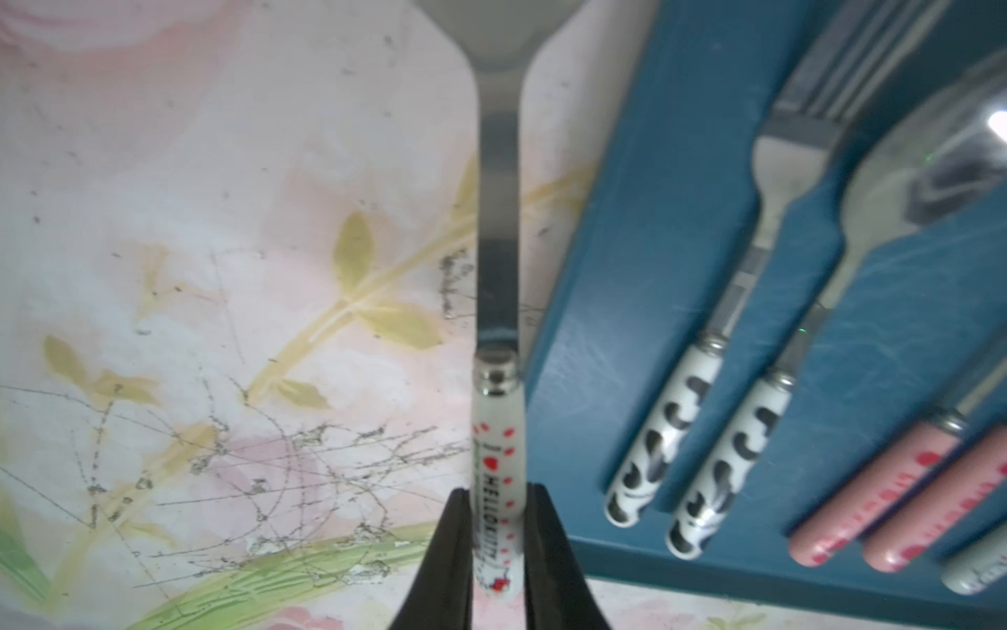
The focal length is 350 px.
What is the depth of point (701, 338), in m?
0.116
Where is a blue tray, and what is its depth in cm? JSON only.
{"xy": [669, 213], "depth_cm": 10.5}
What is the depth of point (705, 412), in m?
0.136
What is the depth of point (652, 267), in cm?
11.2
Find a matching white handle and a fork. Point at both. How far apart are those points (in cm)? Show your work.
Matching white handle: pixel (700, 513), depth: about 14.0 cm
Fork: pixel (876, 31), depth: about 8.1 cm
Difference in the image plane: about 13.5 cm
Depth difference = 14.0 - 8.1 = 5.9 cm
Total distance = sqrt(difference in the image plane^2 + depth difference^2) = sqrt(13.5^2 + 5.9^2) = 14.7 cm
